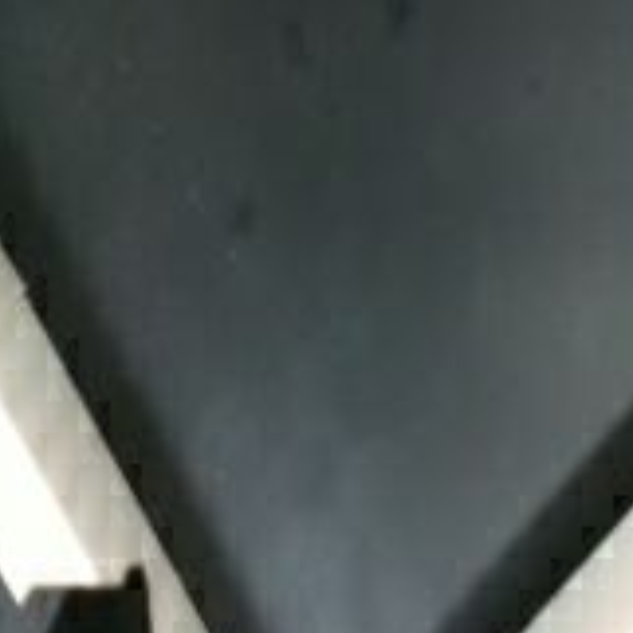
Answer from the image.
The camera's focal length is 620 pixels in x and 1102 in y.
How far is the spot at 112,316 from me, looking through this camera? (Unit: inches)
7.8
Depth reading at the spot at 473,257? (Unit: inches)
7.5
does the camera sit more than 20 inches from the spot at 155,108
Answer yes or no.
No
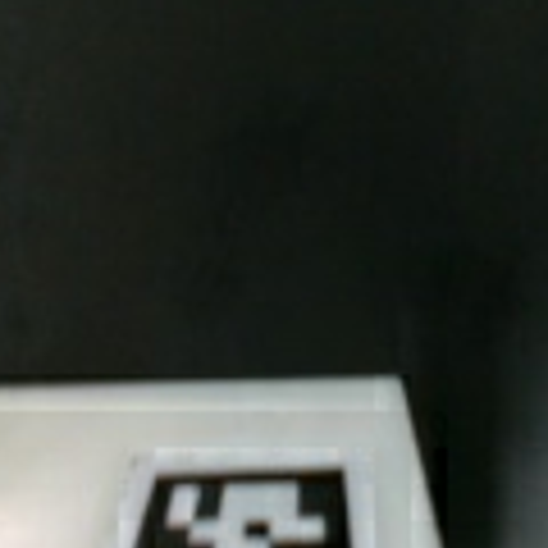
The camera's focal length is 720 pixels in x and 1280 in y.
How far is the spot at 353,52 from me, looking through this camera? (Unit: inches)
3.5
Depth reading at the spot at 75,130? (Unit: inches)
3.6
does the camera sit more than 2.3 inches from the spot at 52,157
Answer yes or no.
Yes
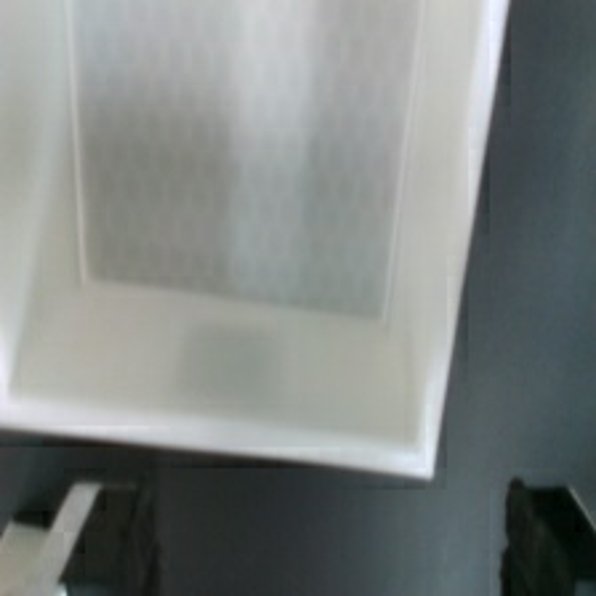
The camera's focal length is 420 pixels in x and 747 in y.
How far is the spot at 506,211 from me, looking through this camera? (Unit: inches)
5.3
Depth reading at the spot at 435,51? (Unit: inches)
4.5
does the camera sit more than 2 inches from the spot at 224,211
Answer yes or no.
Yes
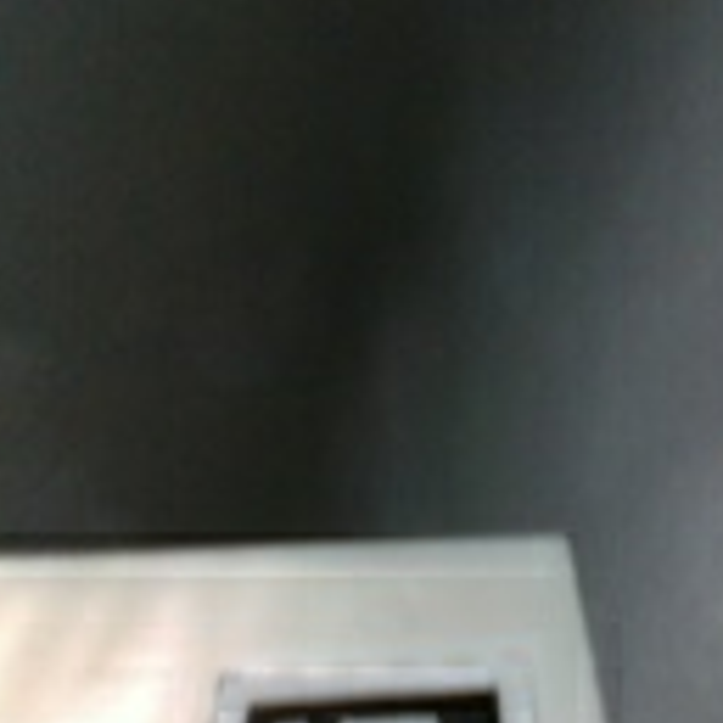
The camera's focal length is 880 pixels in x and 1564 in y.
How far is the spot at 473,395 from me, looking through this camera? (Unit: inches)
4.9
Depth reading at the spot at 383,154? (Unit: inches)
4.7
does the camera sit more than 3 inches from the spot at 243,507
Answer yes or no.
Yes
